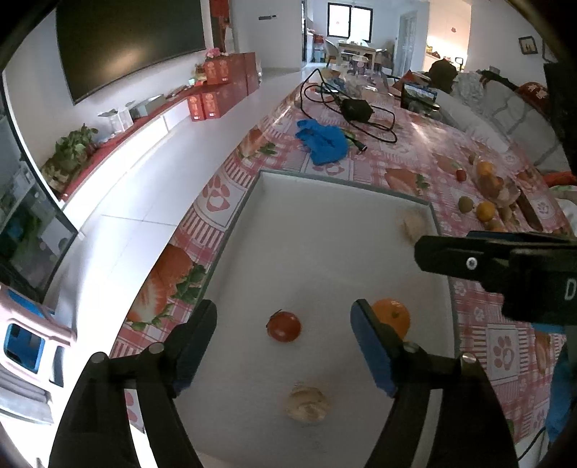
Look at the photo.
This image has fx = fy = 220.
I'm wondering whether the small red fruit at column 283, row 327 is less wide than 2 in.
Yes.

From the small red fruit at column 283, row 327, how far is the white tray at column 309, row 246?
Just about 3.6 in.

How far does the camera sit from the small red fruit at column 283, row 327?
Somewhere near 6.0 in.

